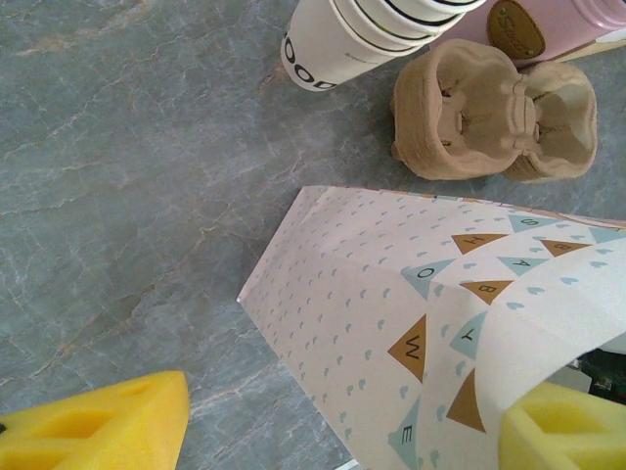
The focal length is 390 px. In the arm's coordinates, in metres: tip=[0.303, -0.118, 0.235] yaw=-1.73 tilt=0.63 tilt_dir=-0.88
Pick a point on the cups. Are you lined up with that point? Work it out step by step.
Cups: pixel (362, 34)
Spot straight below the gripper: (189, 285)
Gap right in the picture ≈ 0.086 m
Gap up in the picture ≈ 0.155 m
Picture right, in the arm's axes = (cos(yaw), sin(yaw)) = (cos(-1.73), sin(-1.73)) = (-0.159, -0.987)
Picture up, in the arm's axes = (-sin(yaw), cos(yaw)) = (0.987, -0.159)
Move = gap right * picture right + gap up * picture up = 0.086 * (-0.159, -0.987) + 0.155 * (0.987, -0.159) = (0.139, -0.110) m
Target = tip + move = (0.303, -0.118) + (0.139, -0.110) = (0.442, -0.228) m
Length of the move = sqrt(0.139^2 + (-0.110)^2) = 0.177 m
Lined up (within 0.02 m)? 0.177 >= 0.02, so no
